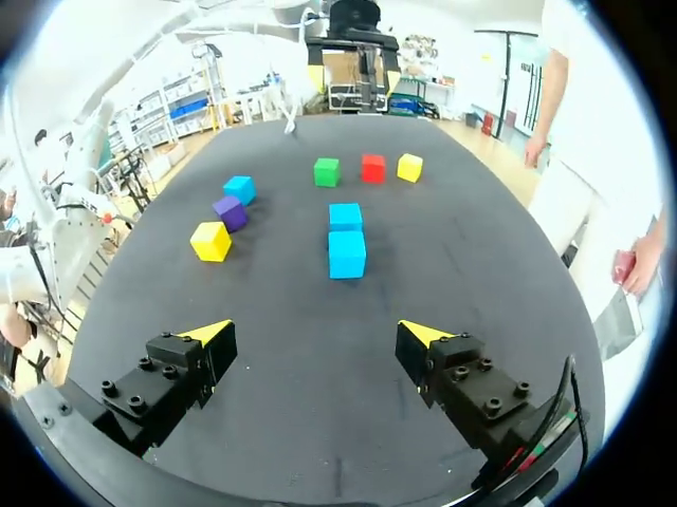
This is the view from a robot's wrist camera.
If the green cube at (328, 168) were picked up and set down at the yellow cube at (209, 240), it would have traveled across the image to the left.
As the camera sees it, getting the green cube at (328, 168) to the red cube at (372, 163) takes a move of 6.3 cm to the right, 1.3 cm up and 0.7 cm forward.
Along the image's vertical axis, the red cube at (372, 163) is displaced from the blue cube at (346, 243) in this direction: up.
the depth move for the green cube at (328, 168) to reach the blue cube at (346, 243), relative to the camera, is closer
